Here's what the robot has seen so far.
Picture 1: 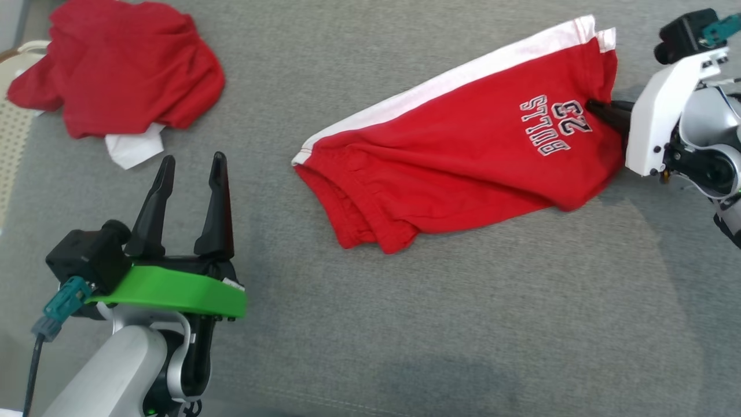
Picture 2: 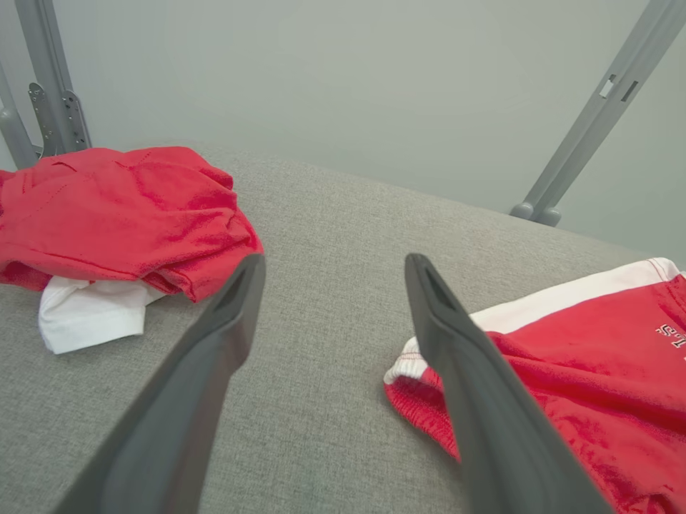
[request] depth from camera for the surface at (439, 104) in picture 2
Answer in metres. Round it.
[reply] Roughly 0.63 m
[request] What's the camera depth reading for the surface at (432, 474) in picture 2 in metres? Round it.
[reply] Roughly 0.19 m
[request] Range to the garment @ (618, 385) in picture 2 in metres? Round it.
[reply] Roughly 0.21 m
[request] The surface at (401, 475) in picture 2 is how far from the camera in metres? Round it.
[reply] Roughly 0.18 m
